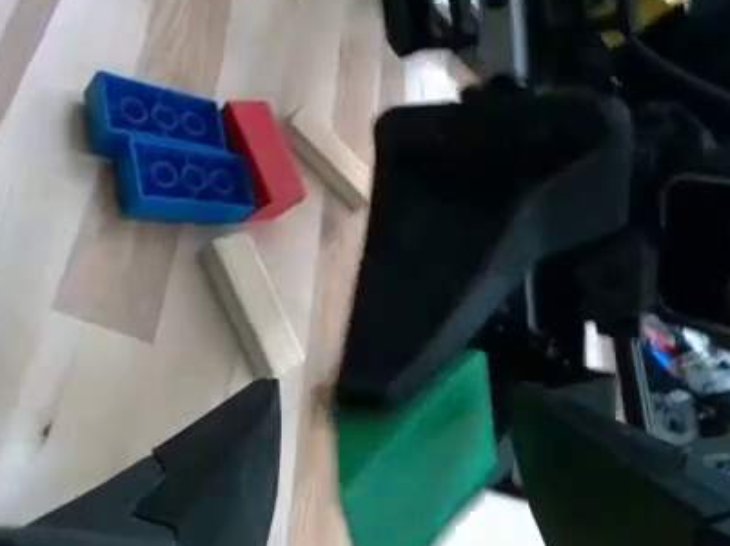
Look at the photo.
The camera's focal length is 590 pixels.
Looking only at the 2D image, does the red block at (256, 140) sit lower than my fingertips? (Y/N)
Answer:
N.
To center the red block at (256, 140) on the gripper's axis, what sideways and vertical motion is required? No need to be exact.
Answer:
You'd move 6 cm to the left and 3 cm up.
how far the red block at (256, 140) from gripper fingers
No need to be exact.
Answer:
Estimated at 24 cm.
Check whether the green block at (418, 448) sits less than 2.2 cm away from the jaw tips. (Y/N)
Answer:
Y
